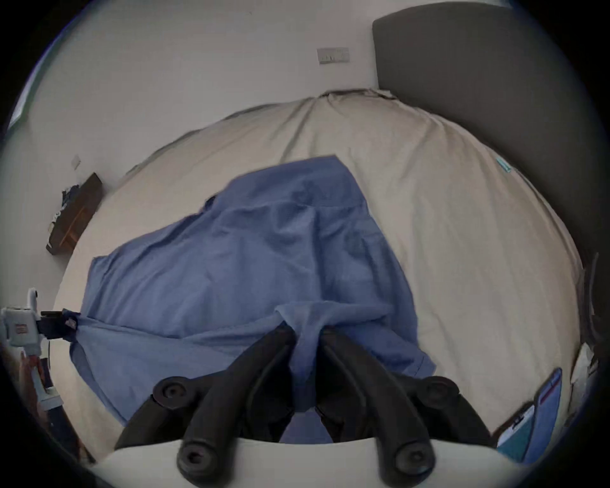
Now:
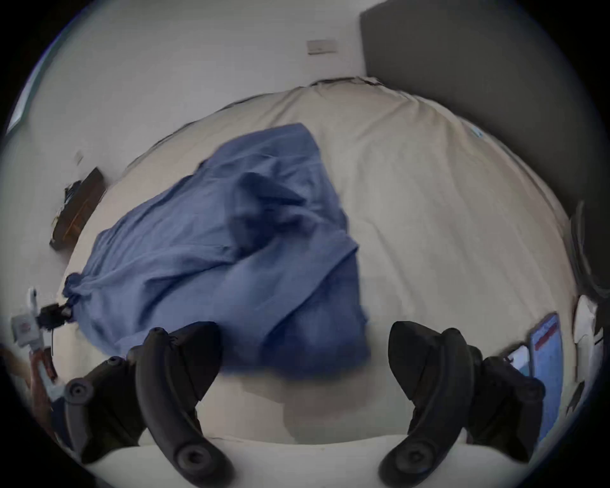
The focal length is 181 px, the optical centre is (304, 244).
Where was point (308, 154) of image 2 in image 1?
[354, 204]
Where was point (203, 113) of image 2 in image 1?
[206, 122]
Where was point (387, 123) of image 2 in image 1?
[424, 155]
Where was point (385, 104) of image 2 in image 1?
[411, 127]
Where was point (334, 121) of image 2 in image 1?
[366, 149]
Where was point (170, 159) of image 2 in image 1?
[170, 176]
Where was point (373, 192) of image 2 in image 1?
[435, 267]
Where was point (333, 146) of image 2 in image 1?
[376, 190]
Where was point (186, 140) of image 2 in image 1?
[188, 154]
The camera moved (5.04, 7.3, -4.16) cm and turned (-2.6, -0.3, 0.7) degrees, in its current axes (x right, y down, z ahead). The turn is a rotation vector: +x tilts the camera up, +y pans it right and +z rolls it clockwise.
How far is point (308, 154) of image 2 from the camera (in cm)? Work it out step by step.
In image 1: (354, 204)
Lens distortion: too large to triangulate
Estimated depth ≈ 23.3 cm
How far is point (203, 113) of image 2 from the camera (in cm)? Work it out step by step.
In image 1: (206, 122)
Lens distortion: too large to triangulate
Estimated depth ≈ 84.6 cm
